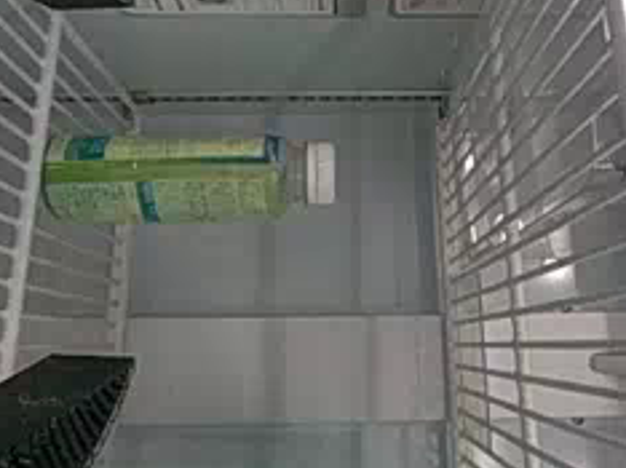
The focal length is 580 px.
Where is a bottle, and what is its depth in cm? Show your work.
Pixel: (121, 180)
Opposite edges: (44, 180), (333, 180)
Size in pixels = 333 - 44 = 289 px
Physical size: about 17.2 cm
Distance from the camera = focal length * physical size / size in pixels = 580 * 17.2 / 289 = 34.5 cm
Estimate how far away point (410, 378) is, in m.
0.47
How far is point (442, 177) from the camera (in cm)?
50.9
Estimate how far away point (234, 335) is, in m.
0.48
